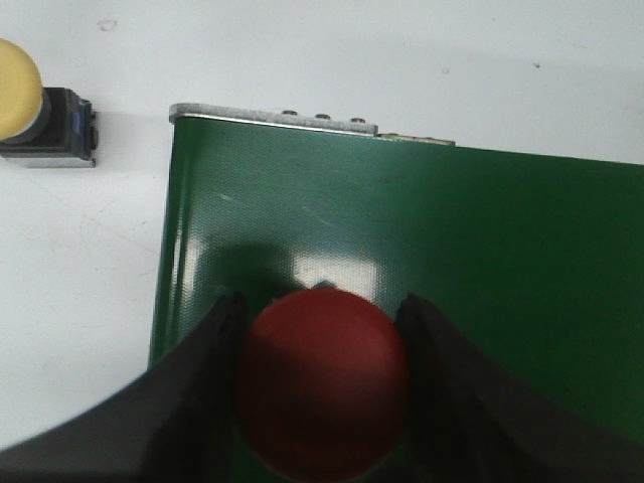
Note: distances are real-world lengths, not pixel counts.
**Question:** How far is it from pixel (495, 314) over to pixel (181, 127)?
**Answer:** 143 mm

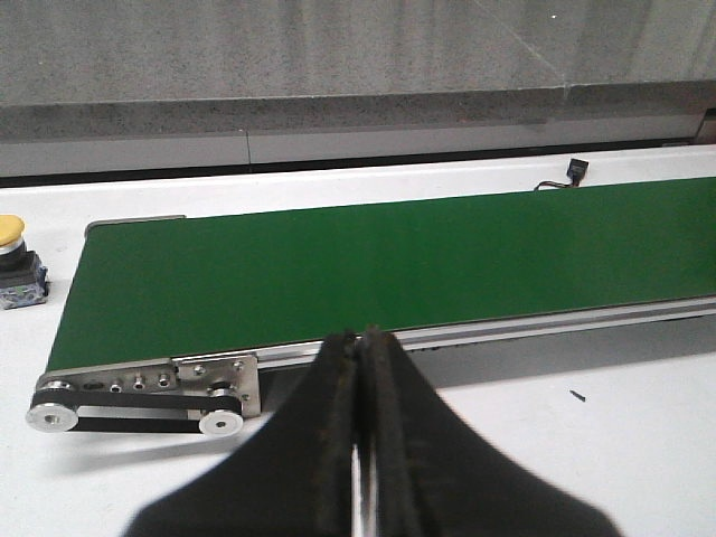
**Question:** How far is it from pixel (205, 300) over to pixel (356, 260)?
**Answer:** 118 mm

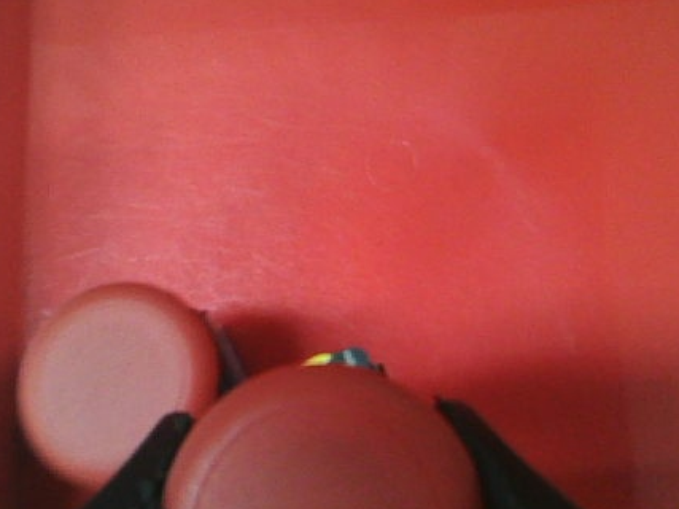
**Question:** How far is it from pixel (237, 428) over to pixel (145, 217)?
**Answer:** 157 mm

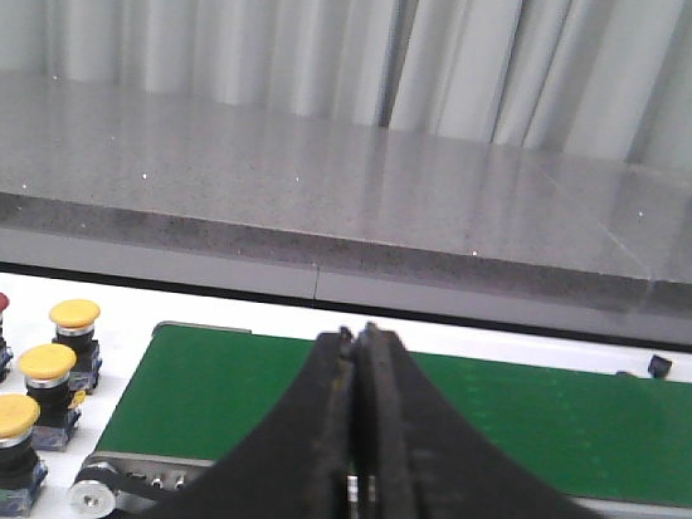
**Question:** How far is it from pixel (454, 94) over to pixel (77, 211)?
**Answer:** 813 mm

